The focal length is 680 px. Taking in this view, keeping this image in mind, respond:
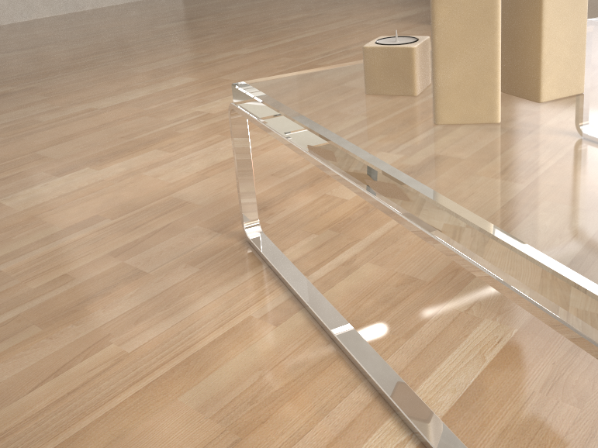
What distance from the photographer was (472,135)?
2.13ft

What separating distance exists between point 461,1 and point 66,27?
10.7ft

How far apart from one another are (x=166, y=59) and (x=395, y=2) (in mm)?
1405

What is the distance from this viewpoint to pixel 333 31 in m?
2.69

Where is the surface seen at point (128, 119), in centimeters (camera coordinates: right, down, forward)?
(-44, -27, 173)

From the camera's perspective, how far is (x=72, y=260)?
1.04m

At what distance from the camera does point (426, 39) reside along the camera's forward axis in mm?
801

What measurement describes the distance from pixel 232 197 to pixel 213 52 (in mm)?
1421

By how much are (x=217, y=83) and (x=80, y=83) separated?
0.50 meters

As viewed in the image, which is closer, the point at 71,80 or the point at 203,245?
the point at 203,245

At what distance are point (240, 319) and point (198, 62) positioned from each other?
165 cm

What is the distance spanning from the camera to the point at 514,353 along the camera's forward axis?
75 centimetres

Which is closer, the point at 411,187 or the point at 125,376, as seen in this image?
the point at 411,187

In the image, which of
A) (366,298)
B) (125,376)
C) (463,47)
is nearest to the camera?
(463,47)

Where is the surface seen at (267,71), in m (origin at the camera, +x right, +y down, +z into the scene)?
(-0.10, -0.48, 2.11)

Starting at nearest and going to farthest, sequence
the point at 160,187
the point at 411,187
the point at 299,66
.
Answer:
1. the point at 411,187
2. the point at 160,187
3. the point at 299,66

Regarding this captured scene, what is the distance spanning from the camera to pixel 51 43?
3022 millimetres

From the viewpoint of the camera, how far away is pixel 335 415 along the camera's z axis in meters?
0.69

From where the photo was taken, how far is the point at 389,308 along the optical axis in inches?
33.5

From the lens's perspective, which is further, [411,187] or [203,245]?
[203,245]

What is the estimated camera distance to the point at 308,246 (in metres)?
1.02

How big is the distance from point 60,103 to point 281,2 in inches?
80.3

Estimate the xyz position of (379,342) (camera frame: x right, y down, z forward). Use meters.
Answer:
(0.09, 0.13, 0.79)
